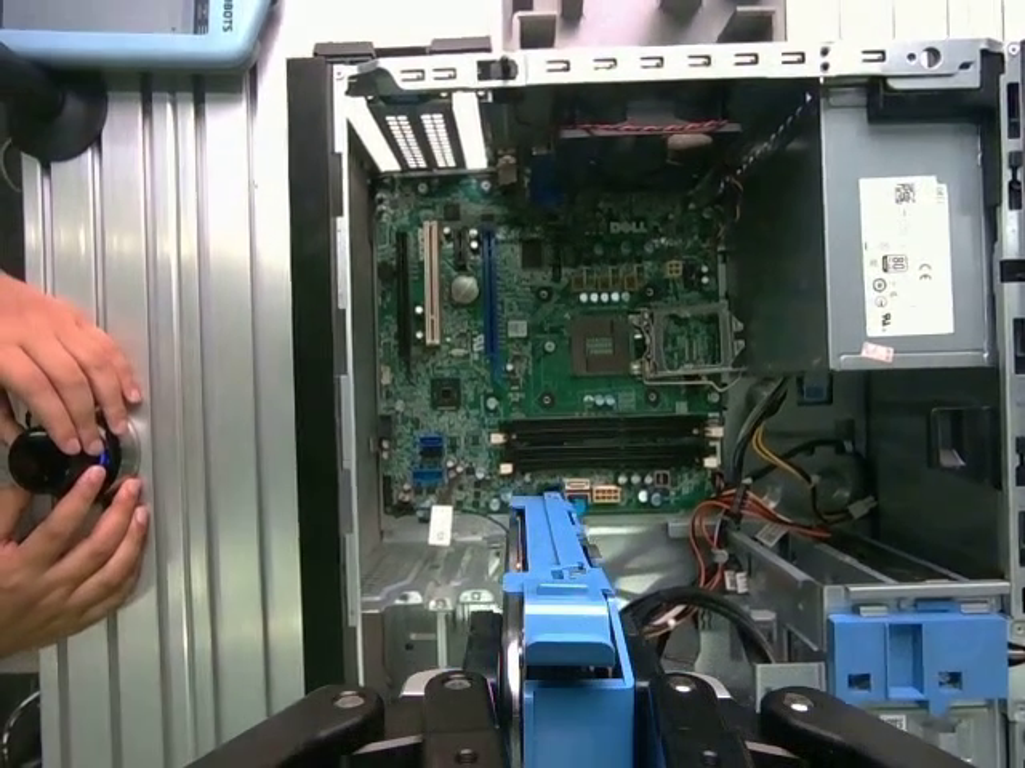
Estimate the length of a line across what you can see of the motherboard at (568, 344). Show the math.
Actual span ≈ 24.5 cm
Opposite edges: (379, 346), (733, 344)
Span in the image = sqrt((733 - 379)^2 + (346 - 344)^2) = 354 px
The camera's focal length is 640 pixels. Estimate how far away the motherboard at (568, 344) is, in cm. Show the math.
Depth = focal length * actual span / span in the image = 640 * 24.5 / 354 = 44.3 cm
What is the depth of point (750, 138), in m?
0.39
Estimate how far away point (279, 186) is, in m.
0.47
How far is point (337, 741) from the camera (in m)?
0.09
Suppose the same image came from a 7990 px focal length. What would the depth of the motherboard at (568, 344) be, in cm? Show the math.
Depth = focal length * actual span / span in the image = 7990 * 24.5 / 354 = 553.0 cm
